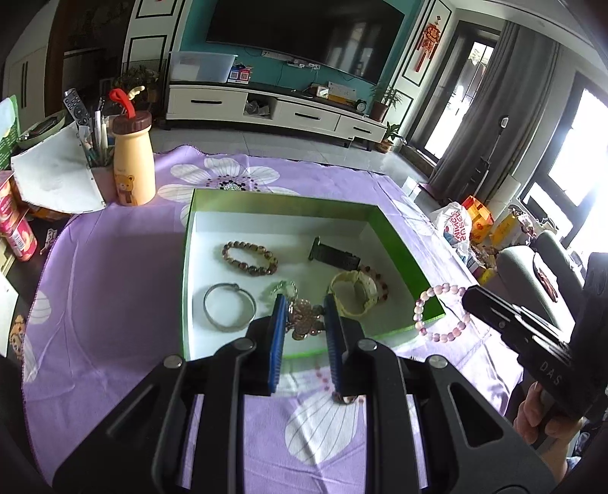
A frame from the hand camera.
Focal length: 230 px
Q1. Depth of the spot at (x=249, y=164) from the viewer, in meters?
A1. Roughly 0.478 meters

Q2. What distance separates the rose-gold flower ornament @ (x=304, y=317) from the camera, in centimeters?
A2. Roughly 12.1 centimeters

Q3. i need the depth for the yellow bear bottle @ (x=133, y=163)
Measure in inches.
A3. Roughly 10.0 inches

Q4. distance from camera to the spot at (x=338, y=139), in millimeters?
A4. Roughly 2098 millimeters

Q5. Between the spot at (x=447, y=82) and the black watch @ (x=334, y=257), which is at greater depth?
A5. The spot at (x=447, y=82)

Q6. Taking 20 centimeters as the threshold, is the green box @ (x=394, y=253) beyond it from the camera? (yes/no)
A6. Yes

